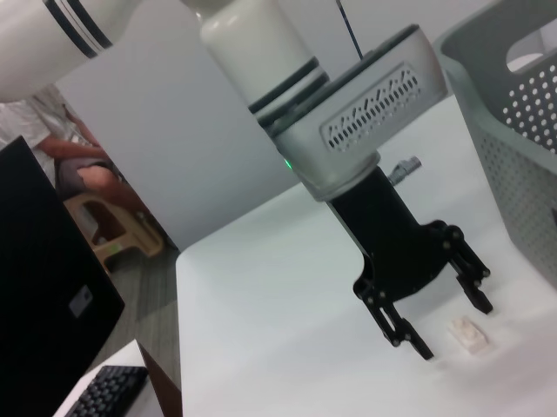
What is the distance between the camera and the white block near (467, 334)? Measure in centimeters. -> Somewhere near 41.5 centimeters.
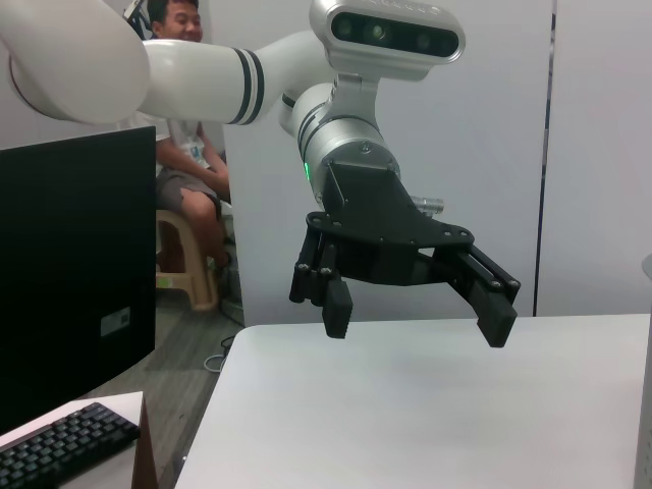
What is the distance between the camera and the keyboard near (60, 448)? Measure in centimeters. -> Somewhere near 86.3 centimeters.
